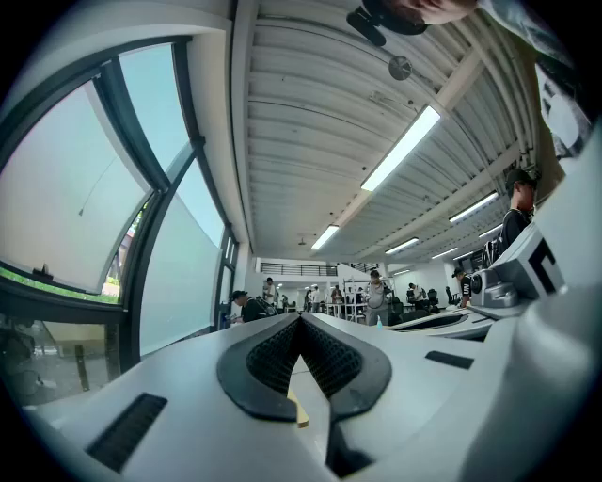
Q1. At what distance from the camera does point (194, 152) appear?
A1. Roughly 95.6 cm.

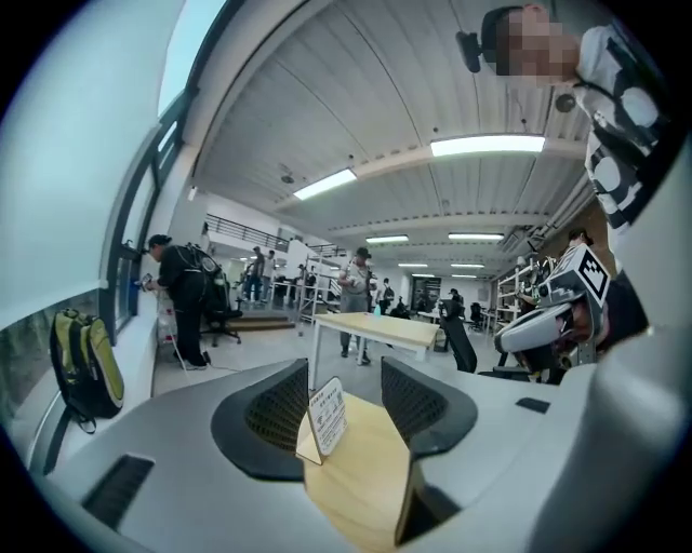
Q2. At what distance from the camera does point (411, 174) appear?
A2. Roughly 218.0 cm.

